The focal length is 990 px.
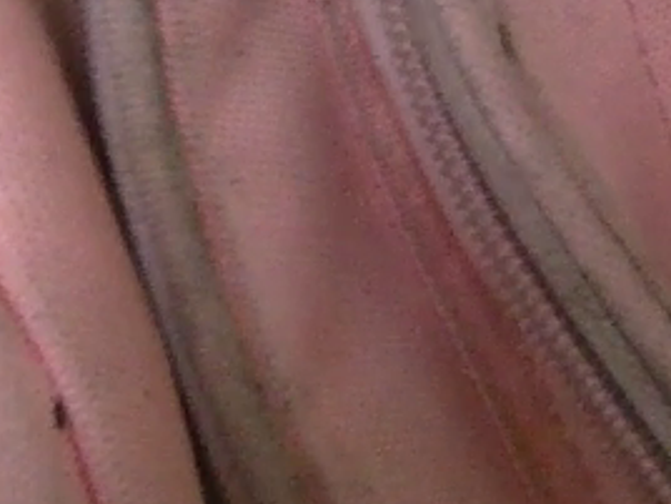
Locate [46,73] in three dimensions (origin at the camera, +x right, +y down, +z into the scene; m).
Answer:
(-0.023, -0.014, 0.080)

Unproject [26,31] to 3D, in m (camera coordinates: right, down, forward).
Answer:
(-0.024, -0.017, 0.079)

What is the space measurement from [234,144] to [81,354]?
0.079 feet

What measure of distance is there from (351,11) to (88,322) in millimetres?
38

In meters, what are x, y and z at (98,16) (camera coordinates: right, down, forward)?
(-0.020, -0.020, 0.086)

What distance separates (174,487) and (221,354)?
0.041ft

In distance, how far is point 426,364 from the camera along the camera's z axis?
0.312ft

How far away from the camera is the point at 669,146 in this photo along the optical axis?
0.334ft

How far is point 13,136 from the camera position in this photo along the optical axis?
0.249ft

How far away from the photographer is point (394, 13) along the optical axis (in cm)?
9.1

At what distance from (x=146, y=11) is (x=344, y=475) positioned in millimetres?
44

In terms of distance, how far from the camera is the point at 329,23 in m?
0.10

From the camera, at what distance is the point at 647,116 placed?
0.10m

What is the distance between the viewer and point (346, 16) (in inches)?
3.69

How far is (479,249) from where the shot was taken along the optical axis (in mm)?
92

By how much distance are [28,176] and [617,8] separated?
0.06 meters

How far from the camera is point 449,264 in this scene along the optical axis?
0.10m
